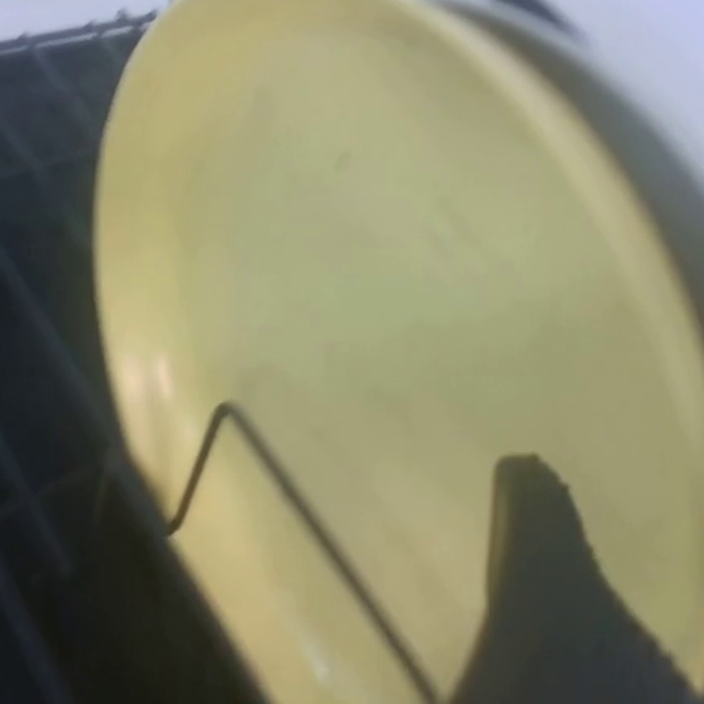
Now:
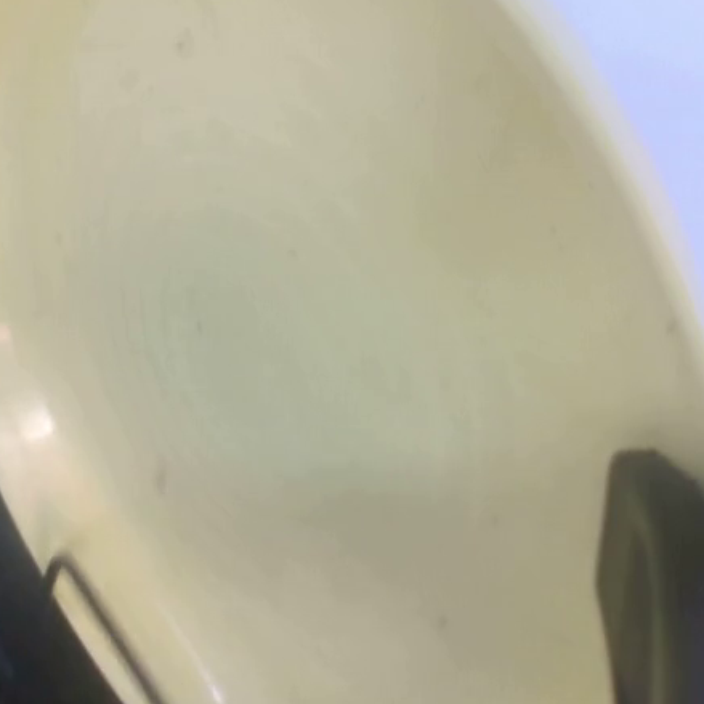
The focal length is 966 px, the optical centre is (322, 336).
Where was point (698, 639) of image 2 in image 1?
on the gripper
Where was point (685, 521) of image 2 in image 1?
on the gripper
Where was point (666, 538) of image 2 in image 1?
on the gripper
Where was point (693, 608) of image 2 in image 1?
on the gripper
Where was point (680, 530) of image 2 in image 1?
on the gripper
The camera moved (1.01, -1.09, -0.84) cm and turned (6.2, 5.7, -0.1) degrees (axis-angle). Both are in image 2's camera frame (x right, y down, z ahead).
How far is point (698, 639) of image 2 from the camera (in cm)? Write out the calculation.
Same point in image 1: it moves with the camera, so can't triangulate
Depth: about 7.5 cm
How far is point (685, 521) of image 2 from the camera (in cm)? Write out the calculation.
Same point in image 1: it moves with the camera, so can't triangulate
Depth: about 9.5 cm
